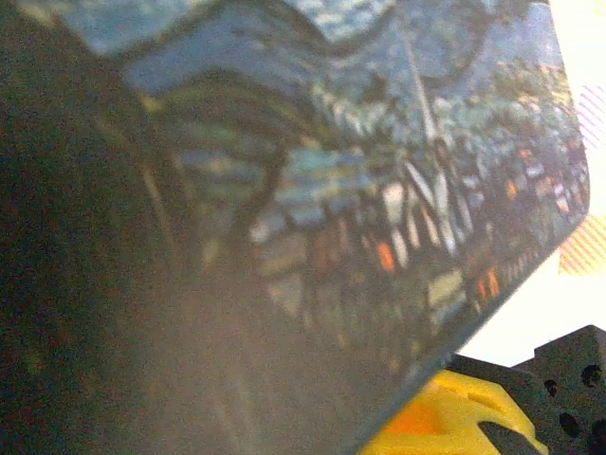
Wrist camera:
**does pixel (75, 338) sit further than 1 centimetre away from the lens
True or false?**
True.

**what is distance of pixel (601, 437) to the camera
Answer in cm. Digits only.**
11.4

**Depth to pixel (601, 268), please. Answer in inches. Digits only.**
22.8

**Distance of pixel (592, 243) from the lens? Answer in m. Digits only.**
0.584

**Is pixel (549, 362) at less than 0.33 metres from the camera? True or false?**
True.

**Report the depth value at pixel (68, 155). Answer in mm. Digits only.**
31

